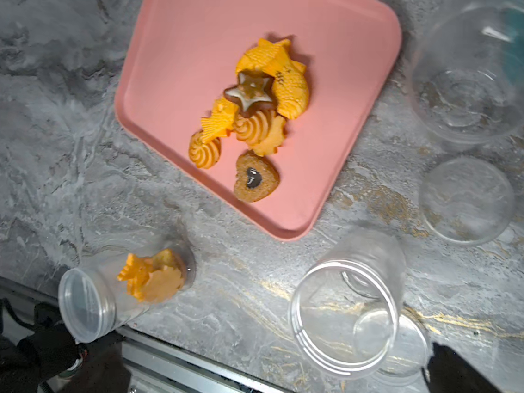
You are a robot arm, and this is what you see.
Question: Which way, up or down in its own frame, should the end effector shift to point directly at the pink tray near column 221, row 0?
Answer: Up

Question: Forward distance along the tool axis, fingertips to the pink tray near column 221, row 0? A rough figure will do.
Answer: Approx. 0.33 metres

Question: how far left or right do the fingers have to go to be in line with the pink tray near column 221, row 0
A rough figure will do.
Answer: Left 0.07 metres

